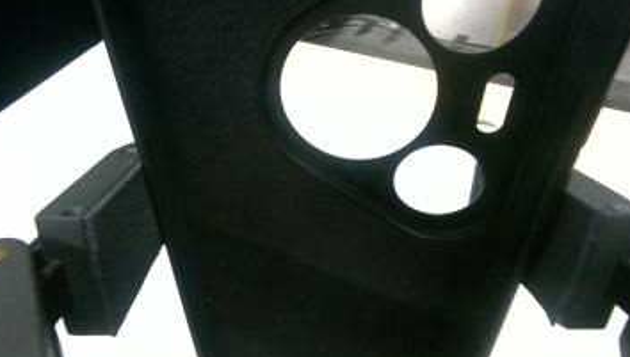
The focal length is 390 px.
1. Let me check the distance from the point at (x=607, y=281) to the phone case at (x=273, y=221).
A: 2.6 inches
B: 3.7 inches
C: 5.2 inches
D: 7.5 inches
A: 2.6 inches
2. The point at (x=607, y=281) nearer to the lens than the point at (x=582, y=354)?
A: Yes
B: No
A: Yes
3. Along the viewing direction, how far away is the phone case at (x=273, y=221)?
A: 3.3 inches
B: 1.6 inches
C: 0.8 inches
A: 3.3 inches
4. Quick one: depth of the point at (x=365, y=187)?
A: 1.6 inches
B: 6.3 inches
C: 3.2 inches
C: 3.2 inches
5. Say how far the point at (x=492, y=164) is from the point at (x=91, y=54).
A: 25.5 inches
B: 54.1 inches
A: 25.5 inches
